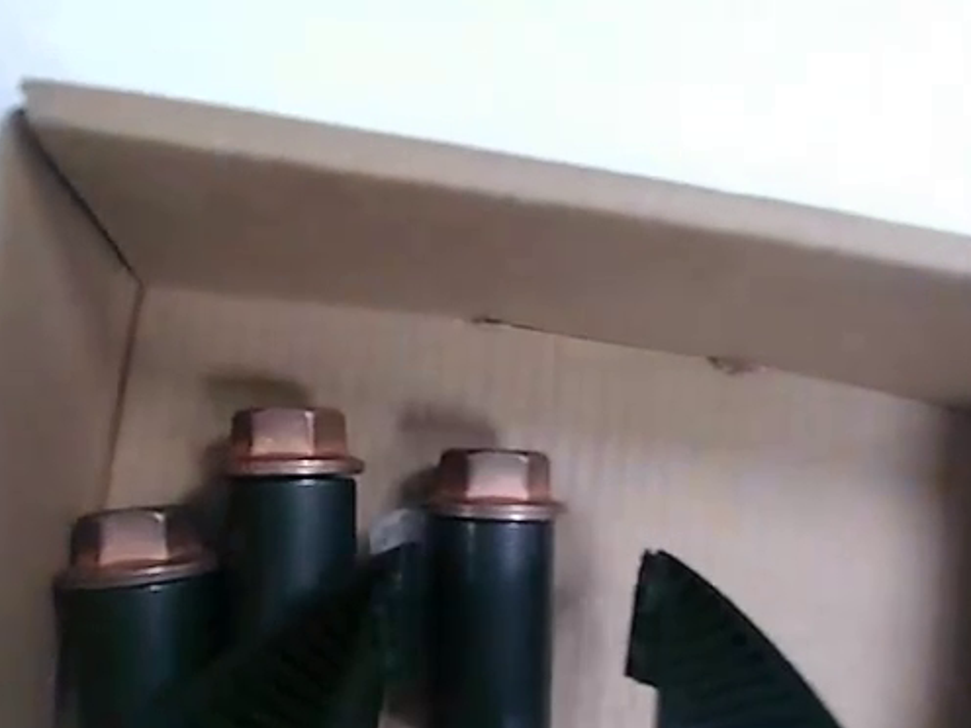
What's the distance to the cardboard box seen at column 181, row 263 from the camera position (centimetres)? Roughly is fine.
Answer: Roughly 13cm.
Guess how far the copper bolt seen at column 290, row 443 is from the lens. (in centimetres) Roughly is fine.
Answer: It's about 12cm away.
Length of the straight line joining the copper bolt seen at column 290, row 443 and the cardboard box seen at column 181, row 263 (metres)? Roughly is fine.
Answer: Roughly 0.03m in a straight line.
